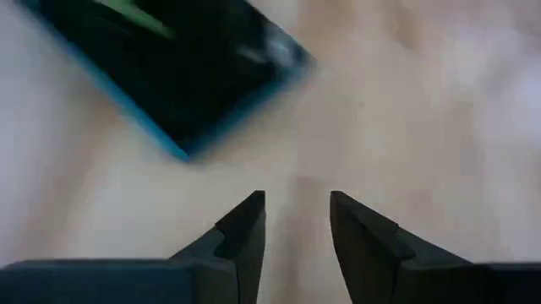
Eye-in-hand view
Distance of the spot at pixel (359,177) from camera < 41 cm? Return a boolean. true
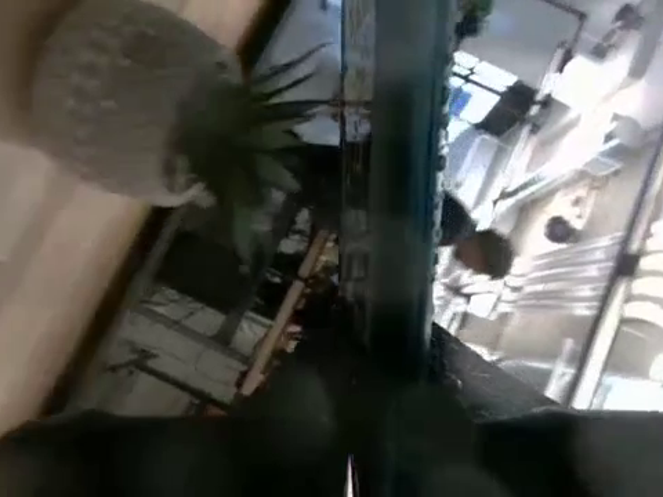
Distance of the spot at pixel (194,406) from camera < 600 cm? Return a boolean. true
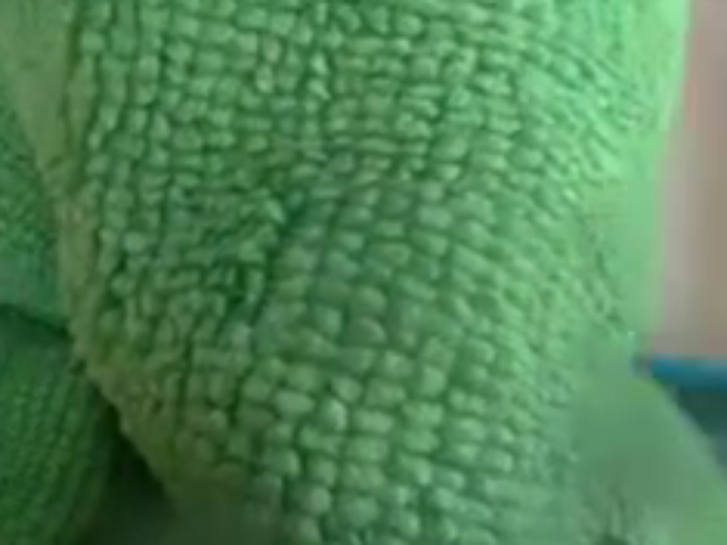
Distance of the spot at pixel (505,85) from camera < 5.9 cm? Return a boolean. false
